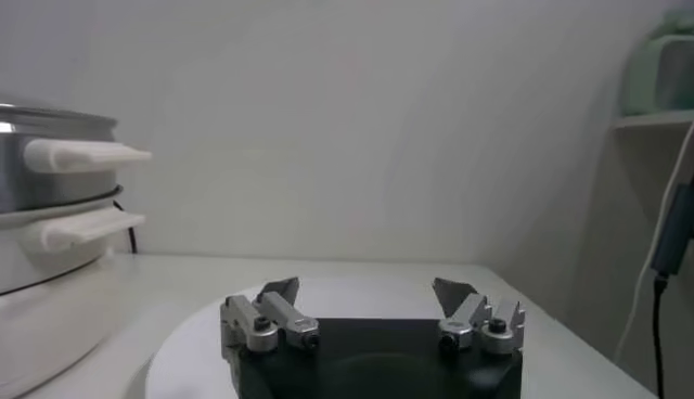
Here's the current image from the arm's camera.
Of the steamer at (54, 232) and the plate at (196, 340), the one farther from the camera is the plate.
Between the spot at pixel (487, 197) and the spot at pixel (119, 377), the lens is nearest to the spot at pixel (119, 377).
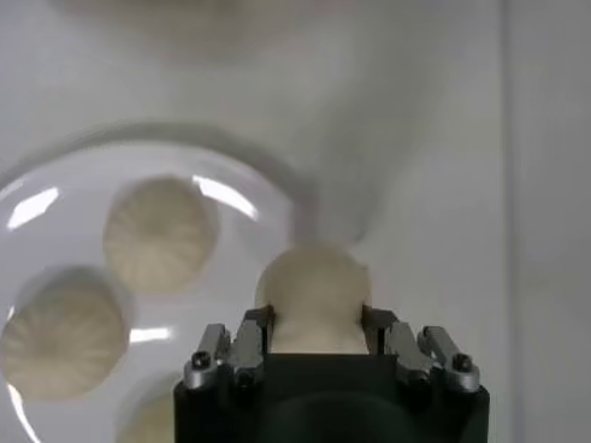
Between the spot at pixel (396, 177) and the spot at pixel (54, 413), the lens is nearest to the spot at pixel (54, 413).
